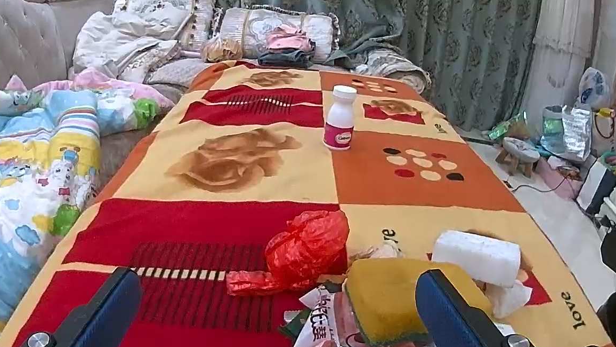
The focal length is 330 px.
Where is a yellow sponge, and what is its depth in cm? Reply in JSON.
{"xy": [389, 298], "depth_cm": 18.4}
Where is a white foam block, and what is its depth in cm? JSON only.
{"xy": [477, 255], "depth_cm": 25.2}
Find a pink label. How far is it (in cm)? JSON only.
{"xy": [338, 138], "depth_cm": 55.3}
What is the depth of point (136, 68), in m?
1.37
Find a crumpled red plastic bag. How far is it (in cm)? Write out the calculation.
Pixel: (301, 251)
Edges: (228, 291), (348, 227)
Span in the image = √((348 - 228)² + (291 - 227)²) = 136 px
Real span ≈ 12.6 cm
Distance from the camera = focal length · real span / span in the image = 330 · 12.6 / 136 = 30.6 cm
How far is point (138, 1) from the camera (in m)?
1.68
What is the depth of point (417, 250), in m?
0.35
